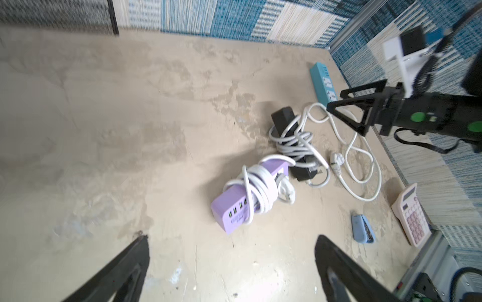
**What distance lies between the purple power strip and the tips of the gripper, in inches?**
6.5 inches

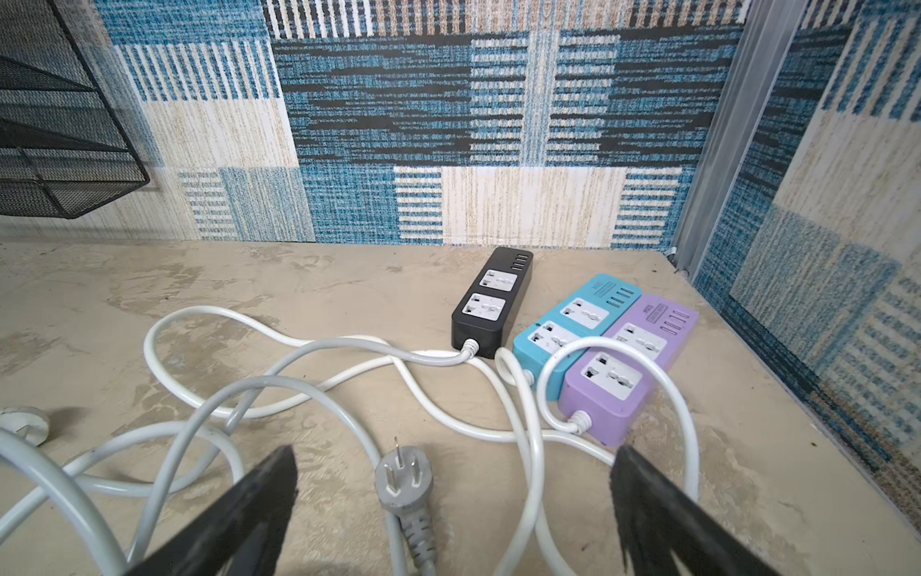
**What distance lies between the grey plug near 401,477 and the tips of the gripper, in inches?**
4.6 inches

